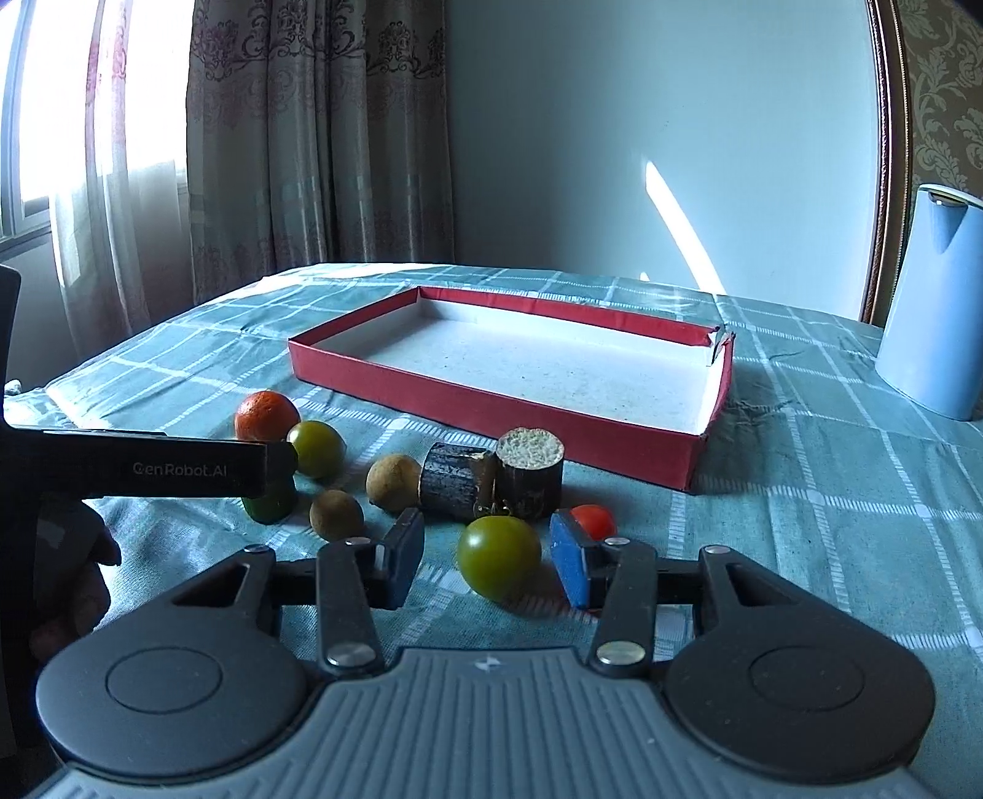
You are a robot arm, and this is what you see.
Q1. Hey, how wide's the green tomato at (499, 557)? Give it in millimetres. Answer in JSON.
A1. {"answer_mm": 33}

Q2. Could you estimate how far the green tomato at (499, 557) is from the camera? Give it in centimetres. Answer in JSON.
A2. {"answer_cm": 17}

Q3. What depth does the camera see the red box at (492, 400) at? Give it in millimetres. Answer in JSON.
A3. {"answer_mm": 262}

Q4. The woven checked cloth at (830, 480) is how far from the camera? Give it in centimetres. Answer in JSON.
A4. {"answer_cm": 23}

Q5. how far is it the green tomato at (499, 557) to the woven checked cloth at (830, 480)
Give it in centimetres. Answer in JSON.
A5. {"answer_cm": 22}

